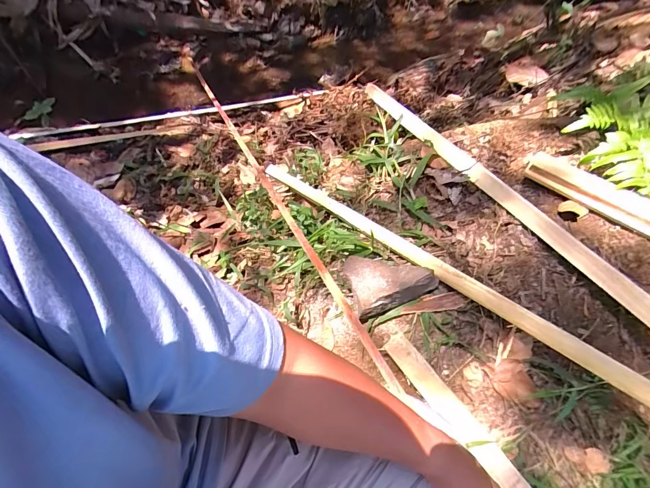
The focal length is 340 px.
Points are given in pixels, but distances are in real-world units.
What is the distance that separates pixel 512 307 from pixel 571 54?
106.1 cm

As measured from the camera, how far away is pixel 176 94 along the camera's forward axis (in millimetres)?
1889

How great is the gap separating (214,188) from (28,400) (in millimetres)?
1197

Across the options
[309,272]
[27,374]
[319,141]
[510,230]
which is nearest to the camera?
[27,374]

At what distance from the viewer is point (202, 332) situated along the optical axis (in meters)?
0.24

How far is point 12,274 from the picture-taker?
0.16 m

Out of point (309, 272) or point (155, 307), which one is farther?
point (309, 272)

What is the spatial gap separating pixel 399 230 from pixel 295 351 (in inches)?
19.85

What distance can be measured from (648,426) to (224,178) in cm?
132.3

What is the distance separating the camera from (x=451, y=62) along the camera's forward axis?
168.1cm

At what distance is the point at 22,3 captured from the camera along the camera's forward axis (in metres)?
1.87

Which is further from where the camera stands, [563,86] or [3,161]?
[563,86]

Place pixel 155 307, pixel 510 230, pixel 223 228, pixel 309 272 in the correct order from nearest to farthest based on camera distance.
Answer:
1. pixel 155 307
2. pixel 510 230
3. pixel 309 272
4. pixel 223 228

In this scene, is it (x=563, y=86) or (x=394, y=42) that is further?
(x=394, y=42)

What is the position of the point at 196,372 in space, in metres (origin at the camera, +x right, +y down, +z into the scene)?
(-0.092, 0.092, 0.243)

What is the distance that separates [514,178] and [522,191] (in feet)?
0.13

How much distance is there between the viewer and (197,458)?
0.38m

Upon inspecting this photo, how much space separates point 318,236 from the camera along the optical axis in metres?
0.84

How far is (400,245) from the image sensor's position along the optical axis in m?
0.75

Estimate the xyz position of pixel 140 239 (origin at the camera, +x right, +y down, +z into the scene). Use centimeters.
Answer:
(-12.2, -0.3, 22.5)

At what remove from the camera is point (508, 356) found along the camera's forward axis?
63.1 centimetres

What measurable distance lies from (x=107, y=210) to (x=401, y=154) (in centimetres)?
75.2

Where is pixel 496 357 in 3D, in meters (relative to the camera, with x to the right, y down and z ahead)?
(0.321, 0.212, 0.635)
